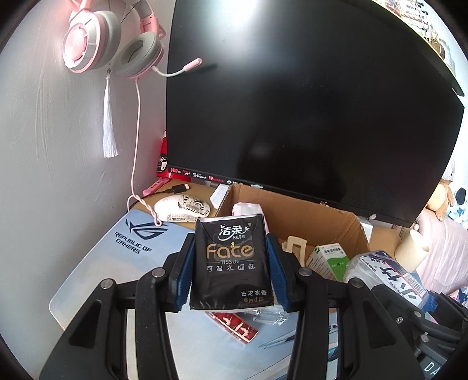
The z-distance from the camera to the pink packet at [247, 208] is 9 in.
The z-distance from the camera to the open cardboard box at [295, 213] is 12 in.
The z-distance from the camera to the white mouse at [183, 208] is 13 in.
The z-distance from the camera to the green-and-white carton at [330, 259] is 9 in.
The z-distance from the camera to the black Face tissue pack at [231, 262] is 4 in.
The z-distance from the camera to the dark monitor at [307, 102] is 9 in.
